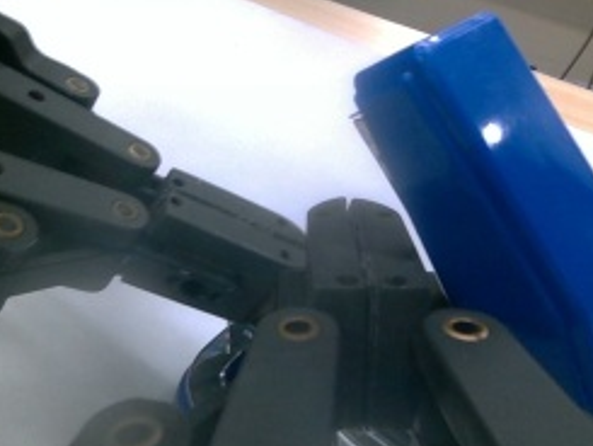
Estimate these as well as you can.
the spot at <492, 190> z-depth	6.8 cm
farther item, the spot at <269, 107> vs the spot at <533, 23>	The spot at <533, 23>
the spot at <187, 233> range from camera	10.7 cm
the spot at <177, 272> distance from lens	11.3 cm
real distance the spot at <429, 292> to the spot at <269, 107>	21.1 cm
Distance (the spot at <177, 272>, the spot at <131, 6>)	30.1 cm
